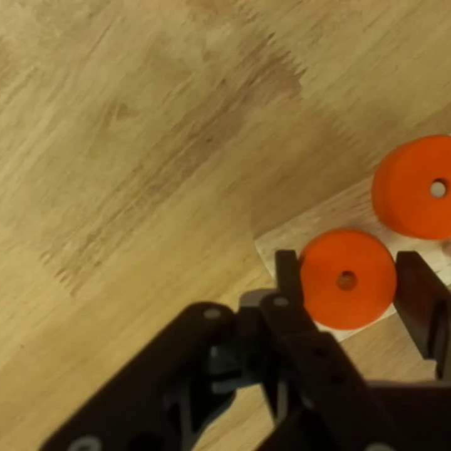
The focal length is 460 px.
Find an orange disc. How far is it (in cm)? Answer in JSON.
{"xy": [349, 279], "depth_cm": 16.3}
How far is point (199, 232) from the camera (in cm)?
19.3
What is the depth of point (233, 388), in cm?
12.0
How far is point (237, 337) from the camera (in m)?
0.117
